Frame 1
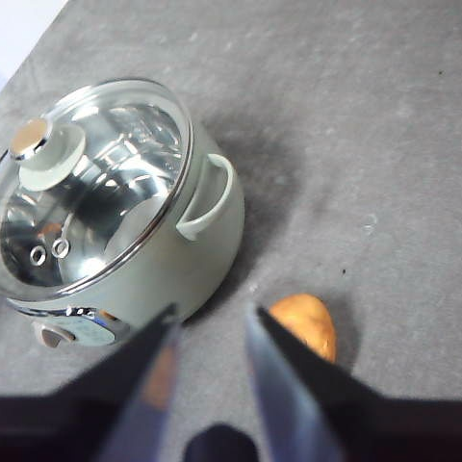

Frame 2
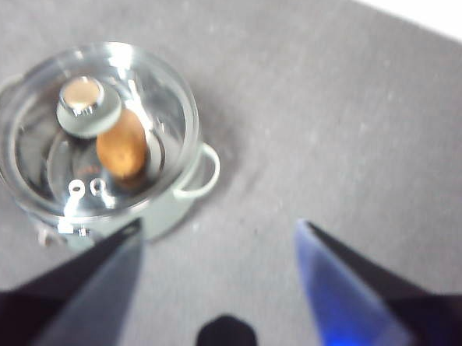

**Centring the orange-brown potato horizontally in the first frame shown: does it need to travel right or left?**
left

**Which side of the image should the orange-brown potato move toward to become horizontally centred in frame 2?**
right

